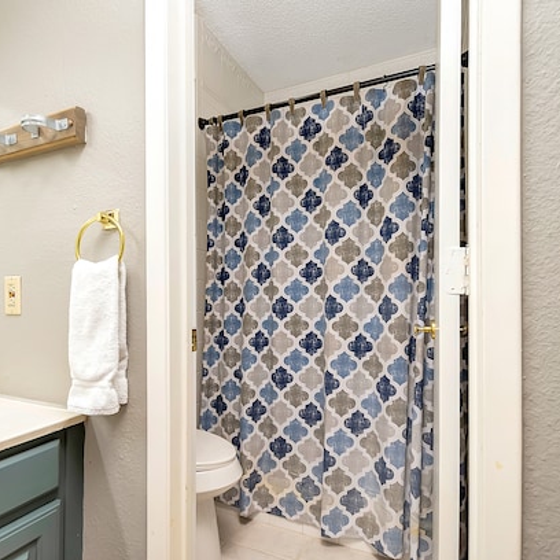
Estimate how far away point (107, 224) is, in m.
0.97
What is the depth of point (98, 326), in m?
0.91
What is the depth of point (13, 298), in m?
1.15
